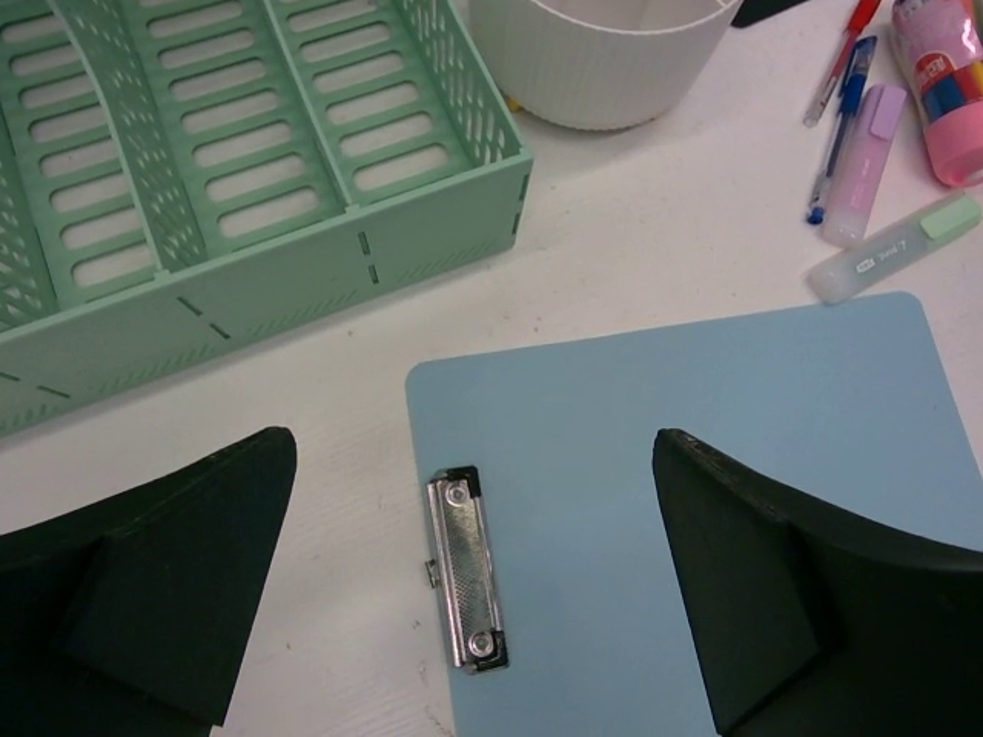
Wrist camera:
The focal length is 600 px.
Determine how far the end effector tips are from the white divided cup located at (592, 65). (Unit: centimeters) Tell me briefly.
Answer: 23.0 cm.
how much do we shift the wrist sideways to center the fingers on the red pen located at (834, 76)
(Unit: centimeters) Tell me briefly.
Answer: Approximately 22.8 cm right.
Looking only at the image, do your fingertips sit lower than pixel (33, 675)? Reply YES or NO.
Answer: NO.
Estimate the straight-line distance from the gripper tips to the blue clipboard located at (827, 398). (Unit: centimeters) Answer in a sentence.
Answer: I'd put it at 26.9 cm.
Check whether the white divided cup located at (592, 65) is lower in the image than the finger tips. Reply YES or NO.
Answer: NO.
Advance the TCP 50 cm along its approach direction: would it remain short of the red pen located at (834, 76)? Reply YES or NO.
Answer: NO
